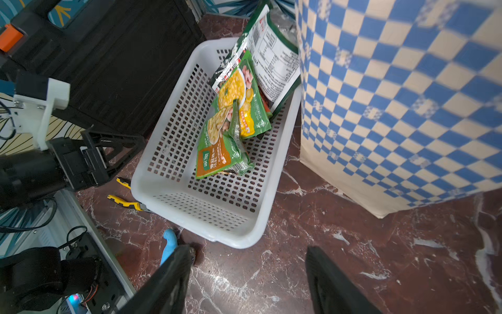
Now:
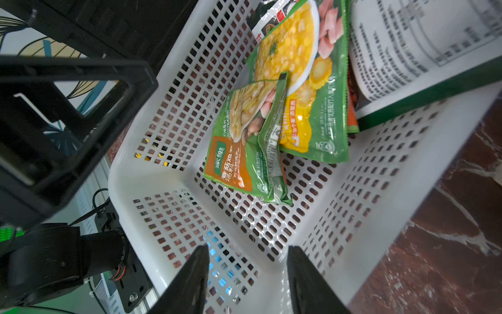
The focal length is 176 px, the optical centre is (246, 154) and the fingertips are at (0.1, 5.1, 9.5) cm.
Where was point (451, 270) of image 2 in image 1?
[291, 208]
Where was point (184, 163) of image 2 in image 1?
[179, 176]
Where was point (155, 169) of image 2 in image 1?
[161, 179]
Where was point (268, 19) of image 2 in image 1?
[220, 80]
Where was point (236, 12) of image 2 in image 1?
[201, 79]
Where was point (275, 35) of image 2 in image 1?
[226, 86]
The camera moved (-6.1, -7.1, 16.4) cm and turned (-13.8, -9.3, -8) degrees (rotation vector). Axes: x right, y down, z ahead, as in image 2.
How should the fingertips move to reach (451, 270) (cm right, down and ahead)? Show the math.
Match in image 1: (291, 208)
Lens distortion: small
Corrected for the turn = (291, 208) rotated by (13.8, 9.3, 8) degrees = (315, 173)
Shift in x = 315 − 451 = -136 px
Pixels from centre = 315 − 246 = 69 px
Depth = (focal length × move right − pixels from centre × move ahead) / shift = (176 × (-6.1) − 69 × 16.4) / (-136) = (-1073.6 − 1131.6) / (-136) = -2205.2 / (-136) = 16.2 cm
Right of the camera ≈ 18.8 cm
Down from the camera ≈ 10.0 cm
From the fingertips = (right, down, depth) − fingertips = (18.8, 10.0, 16.2) − (0.1, 5.1, 9.5) = (18.7, 4.9, 6.7) cm
Is that point where the fingertips would close? no
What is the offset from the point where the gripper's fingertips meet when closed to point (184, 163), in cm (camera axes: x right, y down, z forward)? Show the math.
Match in image 1: (179, 176)
Lens distortion: small, but non-square pixels can throw off triangulation
Depth ≈ 28.8 cm
Right of the camera = (x − centre x) × depth / focal length = (184 − 246) × 28.8 / 176 = -10.1 cm
Down from the camera = (y − centre y) × depth / focal length = (163 − 154) × 28.8 / 176 = 1.5 cm
From the fingertips = (right, down, depth) − fingertips = (-10.1, 1.5, 28.8) − (0.1, 5.1, 9.5) = (-10.2, -3.6, 19.3) cm
Is that point where the fingertips would close? no
